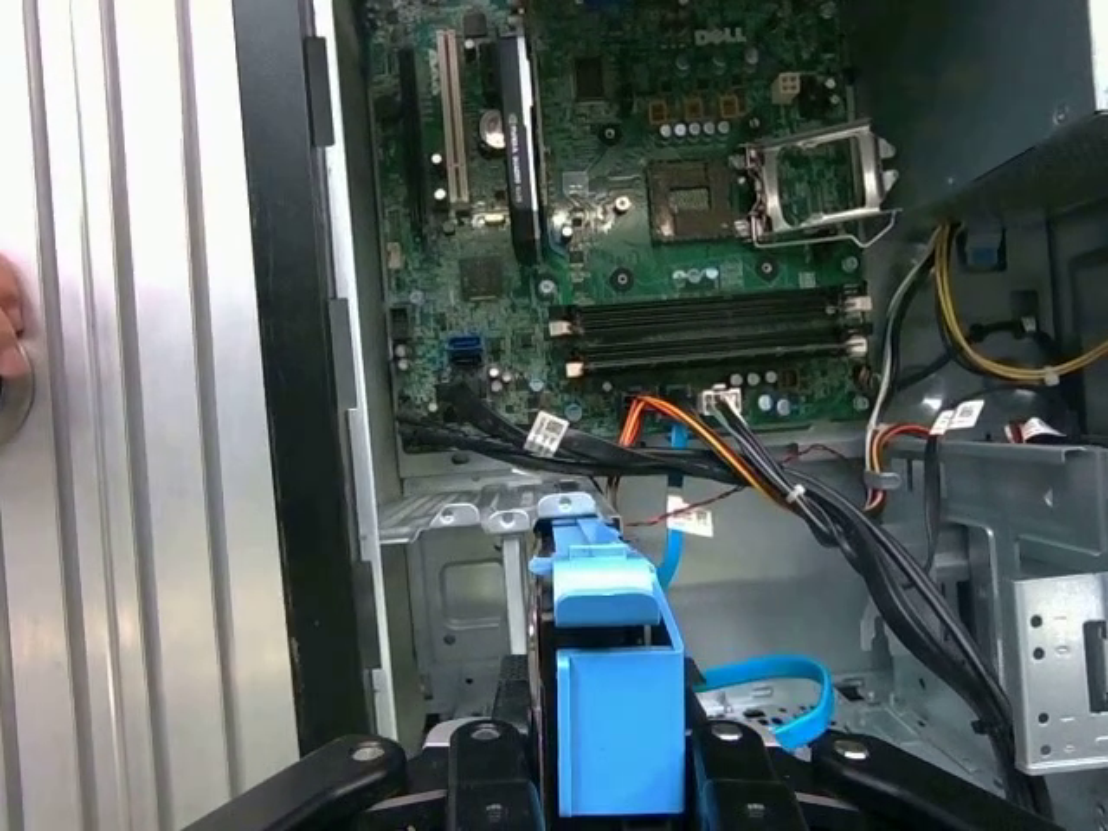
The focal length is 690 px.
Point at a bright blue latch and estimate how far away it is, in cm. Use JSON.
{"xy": [620, 693], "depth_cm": 11.2}
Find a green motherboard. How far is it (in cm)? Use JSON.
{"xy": [575, 267], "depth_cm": 35.6}
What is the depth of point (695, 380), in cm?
34.8
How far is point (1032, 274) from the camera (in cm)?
36.6
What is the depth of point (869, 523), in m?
0.292
